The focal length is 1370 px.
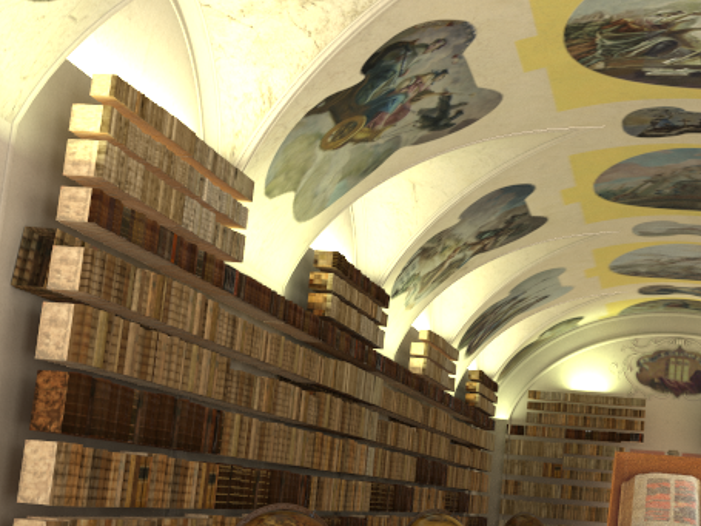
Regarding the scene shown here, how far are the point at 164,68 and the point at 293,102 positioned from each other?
5.36 ft

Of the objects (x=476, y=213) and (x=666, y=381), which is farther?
(x=666, y=381)

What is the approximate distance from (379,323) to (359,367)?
79 centimetres

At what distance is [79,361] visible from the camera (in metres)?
11.3

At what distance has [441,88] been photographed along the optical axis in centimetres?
1735

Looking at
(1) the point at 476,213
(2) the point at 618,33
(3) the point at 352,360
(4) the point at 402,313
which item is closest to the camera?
(2) the point at 618,33

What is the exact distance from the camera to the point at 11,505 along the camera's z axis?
1173cm

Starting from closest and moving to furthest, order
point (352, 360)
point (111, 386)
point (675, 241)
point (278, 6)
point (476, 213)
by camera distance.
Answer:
point (111, 386) < point (278, 6) < point (352, 360) < point (476, 213) < point (675, 241)

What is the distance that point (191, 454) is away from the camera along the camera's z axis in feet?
51.2

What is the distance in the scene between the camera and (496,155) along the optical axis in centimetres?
2139

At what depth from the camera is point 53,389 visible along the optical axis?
11208 mm

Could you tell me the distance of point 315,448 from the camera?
61.4 feet

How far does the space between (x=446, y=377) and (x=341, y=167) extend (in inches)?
468

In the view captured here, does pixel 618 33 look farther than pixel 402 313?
No

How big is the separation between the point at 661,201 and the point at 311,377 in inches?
397

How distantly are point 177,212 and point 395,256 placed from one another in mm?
10060

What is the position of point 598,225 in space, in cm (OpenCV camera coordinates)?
(502, -75, 2738)

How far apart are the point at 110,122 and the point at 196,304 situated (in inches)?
111

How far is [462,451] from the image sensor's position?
3206 centimetres

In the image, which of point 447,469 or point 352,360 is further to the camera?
point 447,469

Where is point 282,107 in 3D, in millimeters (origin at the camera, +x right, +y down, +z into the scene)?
(-732, -1714, 15262)

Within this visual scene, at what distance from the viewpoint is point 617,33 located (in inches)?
657

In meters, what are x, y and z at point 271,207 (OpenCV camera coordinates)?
(-0.94, -0.68, 16.98)
